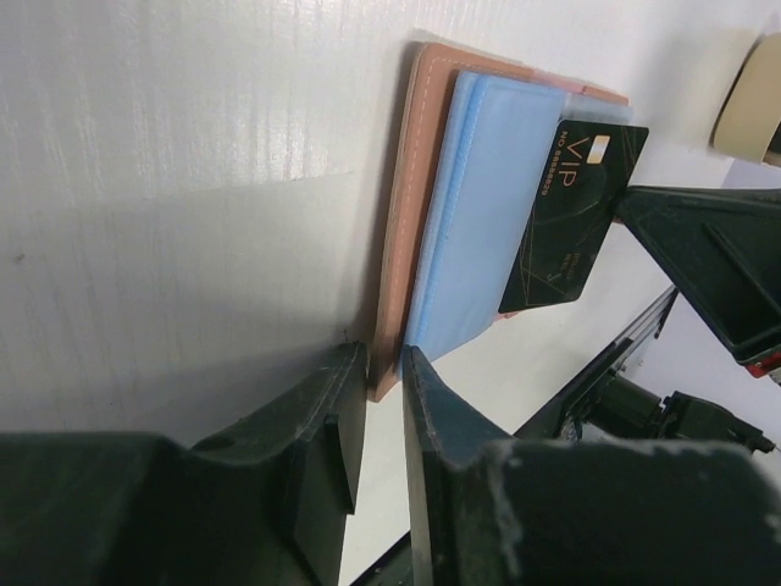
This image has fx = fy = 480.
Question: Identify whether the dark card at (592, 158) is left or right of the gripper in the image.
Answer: right

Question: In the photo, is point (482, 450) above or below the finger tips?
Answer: below

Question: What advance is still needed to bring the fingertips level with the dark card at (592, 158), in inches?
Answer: 3.2 inches

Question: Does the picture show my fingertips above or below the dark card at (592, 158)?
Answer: below

